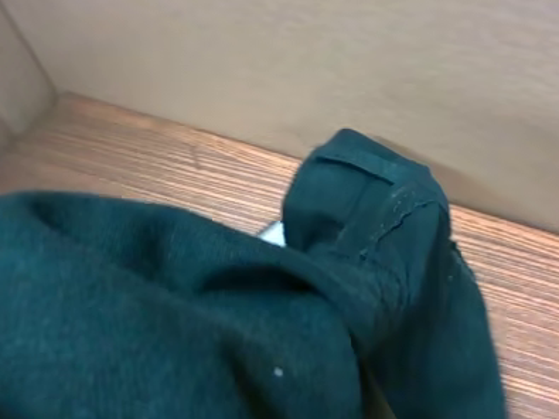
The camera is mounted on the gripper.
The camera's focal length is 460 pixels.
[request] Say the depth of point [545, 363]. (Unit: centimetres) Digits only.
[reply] 22.0
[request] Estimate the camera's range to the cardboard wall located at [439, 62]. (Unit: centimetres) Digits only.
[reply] 20.1
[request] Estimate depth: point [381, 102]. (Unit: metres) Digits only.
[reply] 0.239
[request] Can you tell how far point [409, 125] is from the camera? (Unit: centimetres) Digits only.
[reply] 24.3
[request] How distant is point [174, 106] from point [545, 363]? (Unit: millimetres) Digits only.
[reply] 280
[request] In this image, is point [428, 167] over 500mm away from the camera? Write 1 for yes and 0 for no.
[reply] 0
